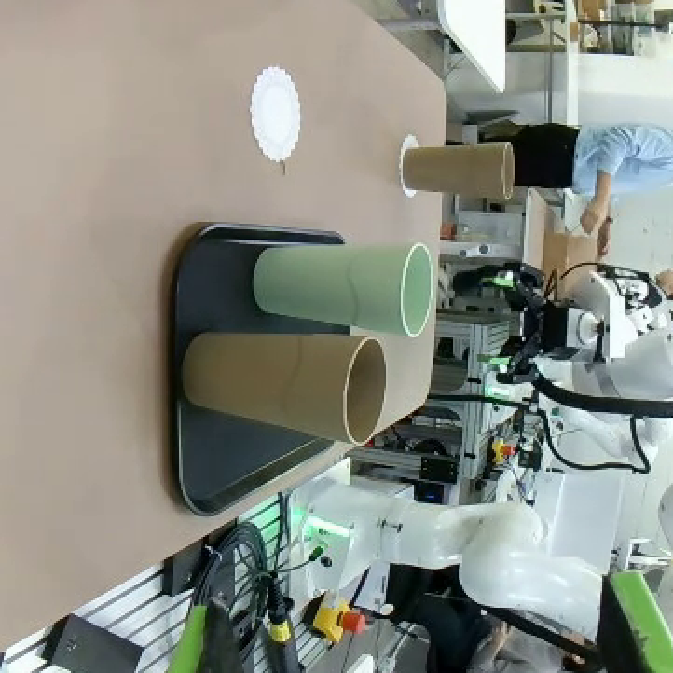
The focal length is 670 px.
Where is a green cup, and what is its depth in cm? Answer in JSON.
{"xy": [375, 288], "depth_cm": 58.1}
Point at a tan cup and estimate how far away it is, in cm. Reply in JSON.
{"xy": [308, 384], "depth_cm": 50.0}
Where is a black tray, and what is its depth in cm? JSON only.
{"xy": [226, 455], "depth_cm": 63.9}
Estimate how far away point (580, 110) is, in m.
3.919
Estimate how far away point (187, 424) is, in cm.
57.5
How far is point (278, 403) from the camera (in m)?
0.513
